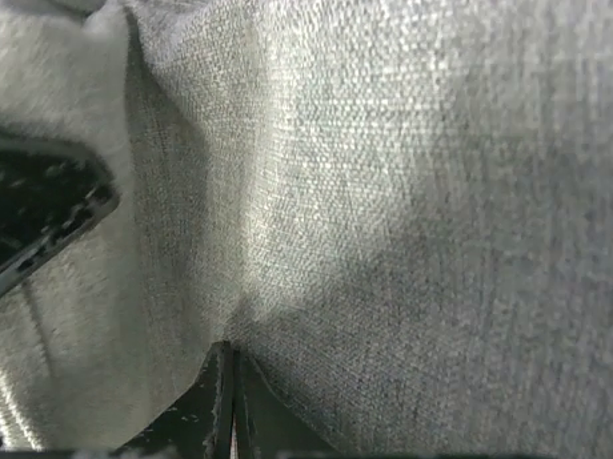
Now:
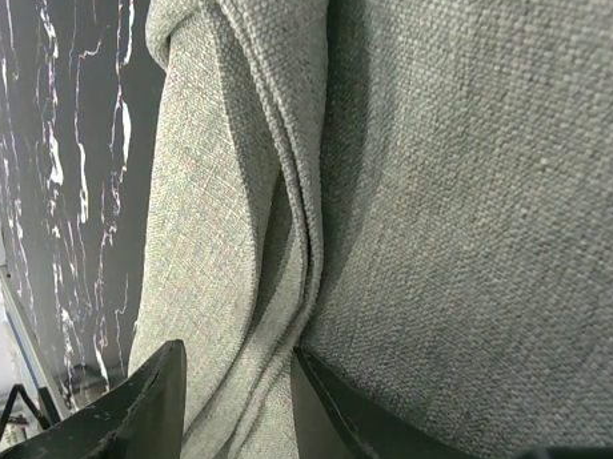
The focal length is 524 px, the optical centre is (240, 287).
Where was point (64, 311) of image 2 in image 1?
hidden
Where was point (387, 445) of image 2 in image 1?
on the gripper
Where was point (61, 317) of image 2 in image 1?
hidden
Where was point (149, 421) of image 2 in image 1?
on the gripper
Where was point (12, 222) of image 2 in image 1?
hidden
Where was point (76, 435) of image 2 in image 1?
on the gripper
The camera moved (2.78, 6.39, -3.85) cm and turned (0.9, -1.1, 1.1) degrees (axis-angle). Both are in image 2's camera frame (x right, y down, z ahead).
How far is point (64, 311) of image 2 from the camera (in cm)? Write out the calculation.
In image 1: hidden, so can't triangulate
Depth ≈ 42.5 cm
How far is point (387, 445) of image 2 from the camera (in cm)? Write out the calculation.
In image 1: it moves with the camera, so can't triangulate
Depth ≈ 7.8 cm
